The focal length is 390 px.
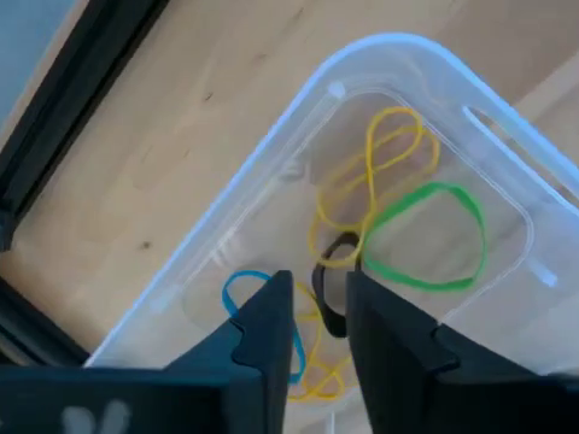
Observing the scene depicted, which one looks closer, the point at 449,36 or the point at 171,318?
the point at 449,36

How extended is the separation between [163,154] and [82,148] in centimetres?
4.8

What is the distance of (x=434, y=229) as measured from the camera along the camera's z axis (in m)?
0.198

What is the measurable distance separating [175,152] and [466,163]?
0.144 metres

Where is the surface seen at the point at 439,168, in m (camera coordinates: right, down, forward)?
(0.071, -0.023, 0.188)

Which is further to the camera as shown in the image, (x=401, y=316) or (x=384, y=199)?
(x=384, y=199)

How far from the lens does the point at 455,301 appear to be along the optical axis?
208 mm

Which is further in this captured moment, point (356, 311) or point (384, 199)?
point (384, 199)

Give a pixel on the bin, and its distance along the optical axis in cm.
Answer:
(509,144), 18.1 cm

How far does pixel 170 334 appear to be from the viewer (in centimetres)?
24.0

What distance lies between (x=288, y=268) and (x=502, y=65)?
138mm

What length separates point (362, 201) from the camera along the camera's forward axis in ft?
0.649

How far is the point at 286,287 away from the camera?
9.2 centimetres

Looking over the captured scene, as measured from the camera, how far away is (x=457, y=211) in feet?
0.634

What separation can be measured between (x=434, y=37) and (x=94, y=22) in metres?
0.153

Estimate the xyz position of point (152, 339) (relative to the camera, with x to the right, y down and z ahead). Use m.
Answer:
(-0.087, 0.078, 0.243)

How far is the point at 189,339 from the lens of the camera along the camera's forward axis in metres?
0.240

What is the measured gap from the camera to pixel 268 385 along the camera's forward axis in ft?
0.190
